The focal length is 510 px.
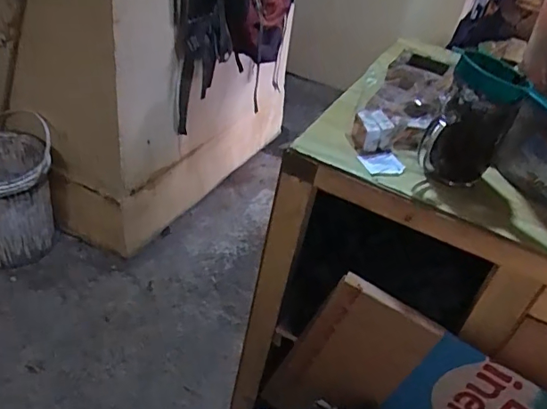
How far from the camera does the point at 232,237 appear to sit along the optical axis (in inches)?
73.95

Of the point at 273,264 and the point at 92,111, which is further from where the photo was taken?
the point at 92,111

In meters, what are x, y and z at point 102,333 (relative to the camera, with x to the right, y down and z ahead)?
(-0.499, 0.377, 1.486)

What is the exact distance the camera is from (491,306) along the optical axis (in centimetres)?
61.4

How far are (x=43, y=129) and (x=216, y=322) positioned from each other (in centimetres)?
77.1

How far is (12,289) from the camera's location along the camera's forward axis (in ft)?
5.042

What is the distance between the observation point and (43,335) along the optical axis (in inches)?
56.92

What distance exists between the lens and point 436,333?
23.81 inches

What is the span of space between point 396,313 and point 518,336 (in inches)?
5.94

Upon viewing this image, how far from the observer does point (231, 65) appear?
168.7cm

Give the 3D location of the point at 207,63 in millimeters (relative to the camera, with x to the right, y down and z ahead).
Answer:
(-213, -453, 1637)

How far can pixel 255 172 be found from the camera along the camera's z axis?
7.356ft

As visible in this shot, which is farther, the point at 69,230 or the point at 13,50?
the point at 69,230

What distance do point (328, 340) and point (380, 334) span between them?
0.257 ft

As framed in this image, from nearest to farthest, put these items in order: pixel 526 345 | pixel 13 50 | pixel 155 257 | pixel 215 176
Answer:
pixel 526 345
pixel 13 50
pixel 155 257
pixel 215 176

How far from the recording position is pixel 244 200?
1.990 meters

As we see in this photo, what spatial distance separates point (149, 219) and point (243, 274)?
1.198ft

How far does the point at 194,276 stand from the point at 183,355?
1.062 ft

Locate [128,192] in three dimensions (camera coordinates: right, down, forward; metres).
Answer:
(-0.453, -0.038, 1.596)

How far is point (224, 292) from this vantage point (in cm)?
175.6

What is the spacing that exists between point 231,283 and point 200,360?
0.367 meters

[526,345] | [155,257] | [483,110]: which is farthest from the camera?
[155,257]

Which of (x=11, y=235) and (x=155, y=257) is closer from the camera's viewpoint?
(x=11, y=235)
